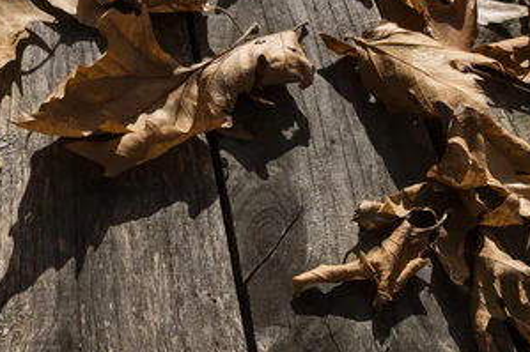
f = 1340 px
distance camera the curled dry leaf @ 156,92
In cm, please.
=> About 66.5 cm from the camera.
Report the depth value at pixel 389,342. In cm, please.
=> Somewhere near 59.8 cm.
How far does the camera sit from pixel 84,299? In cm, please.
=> About 61.6 cm.
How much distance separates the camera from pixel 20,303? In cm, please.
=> Its depth is about 61.6 cm.
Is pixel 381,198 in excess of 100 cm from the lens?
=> nope
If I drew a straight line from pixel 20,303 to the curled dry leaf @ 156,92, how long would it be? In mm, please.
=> ~128 mm
